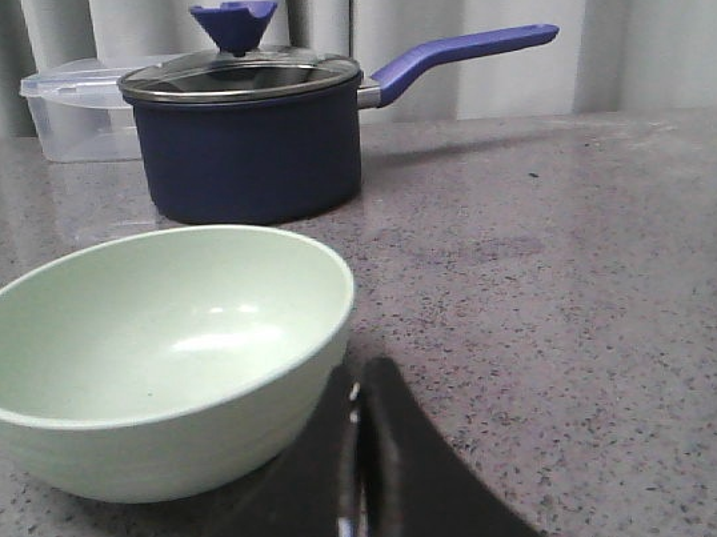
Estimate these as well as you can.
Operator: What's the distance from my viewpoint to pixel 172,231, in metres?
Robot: 0.295
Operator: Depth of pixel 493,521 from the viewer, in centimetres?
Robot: 6.9
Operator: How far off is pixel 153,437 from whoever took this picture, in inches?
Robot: 7.0
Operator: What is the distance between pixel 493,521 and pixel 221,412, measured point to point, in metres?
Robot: 0.125
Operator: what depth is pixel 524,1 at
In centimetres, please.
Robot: 63.4
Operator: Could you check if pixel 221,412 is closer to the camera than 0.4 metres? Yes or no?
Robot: yes
